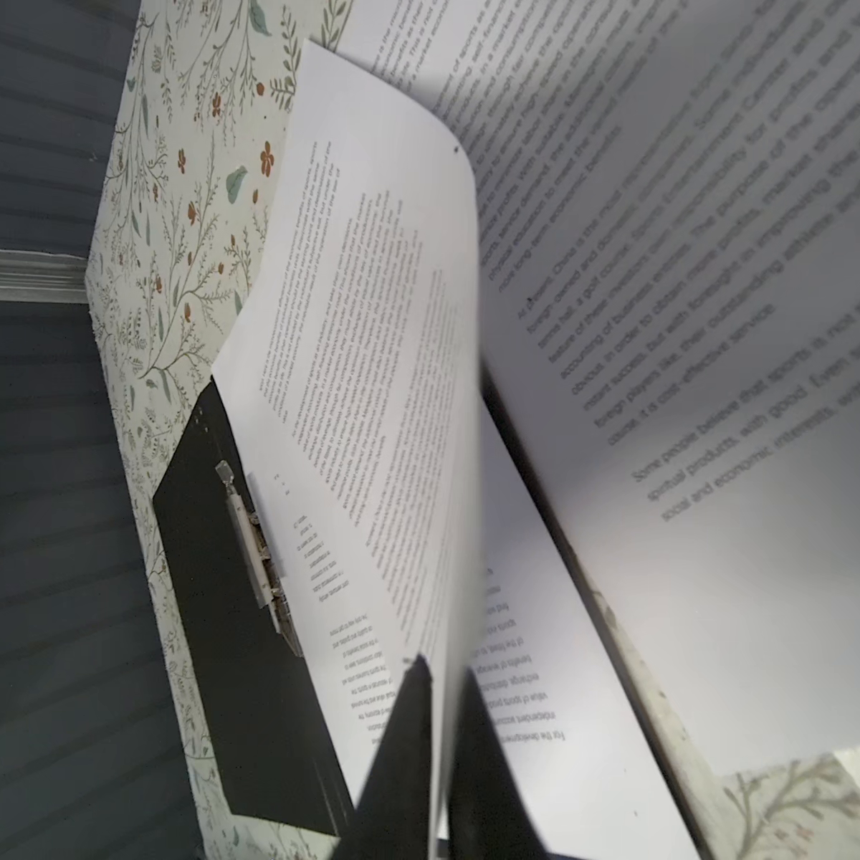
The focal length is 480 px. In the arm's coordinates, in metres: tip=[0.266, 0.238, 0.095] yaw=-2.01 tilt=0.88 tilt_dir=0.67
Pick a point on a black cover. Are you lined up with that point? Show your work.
Black cover: pixel (271, 739)
Where the gripper would land if lowered vertically: (627, 569)
Gap right in the image ≈ -0.269 m
Gap up in the image ≈ -0.207 m
Image right, in the arm's axes = (cos(yaw), sin(yaw)) = (cos(-2.01), sin(-2.01)) = (-0.425, -0.905)
Image up, in the arm's axes = (-sin(yaw), cos(yaw)) = (0.905, -0.425)
Move = gap right * image right + gap up * image up = -0.269 * (-0.425, -0.905) + (-0.207) * (0.905, -0.425) = (-0.073, 0.331) m
Target = tip + move = (0.266, 0.238) + (-0.073, 0.331) = (0.193, 0.569) m
Length of the move = sqrt((-0.073)^2 + 0.331^2) = 0.339 m
Lined up (within 0.02 m)? 0.339 >= 0.02, so no
